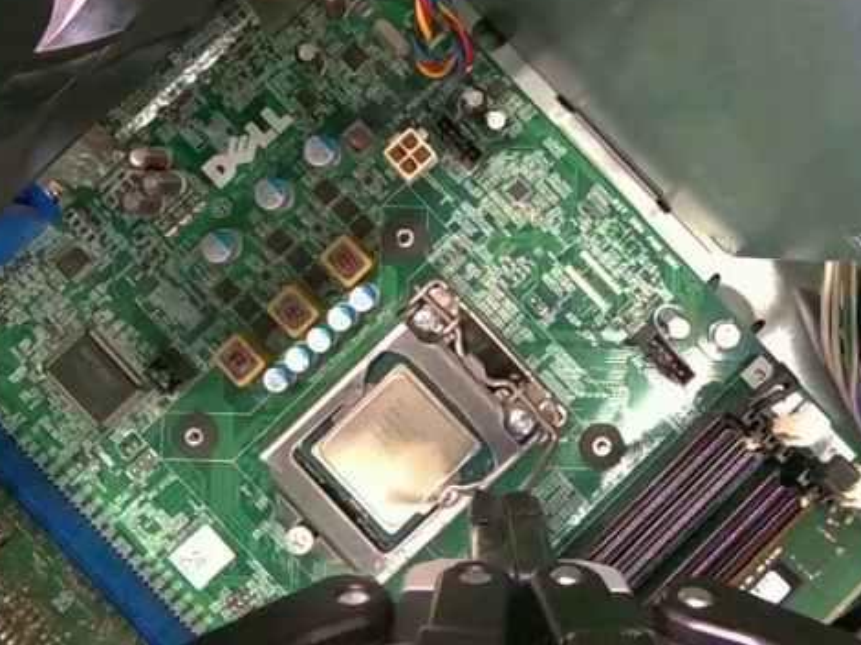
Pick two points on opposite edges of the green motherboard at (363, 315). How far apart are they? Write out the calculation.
True span ≈ 16.0 cm
Edge pixels: (112, 545), (564, 132)
Span in the image = √((564 - 112)² + (545 - 132)²) = 612 px
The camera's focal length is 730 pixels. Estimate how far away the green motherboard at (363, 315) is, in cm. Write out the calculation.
Distance from the camera = focal length · true span / span in the image = 730 · 16.0 / 612 = 19.1 cm
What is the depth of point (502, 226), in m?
0.193
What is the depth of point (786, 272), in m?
0.204
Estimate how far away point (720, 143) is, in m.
0.144
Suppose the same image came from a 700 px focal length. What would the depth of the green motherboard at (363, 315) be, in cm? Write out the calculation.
Distance from the camera = focal length · true span / span in the image = 700 · 16.0 / 612 = 18.3 cm
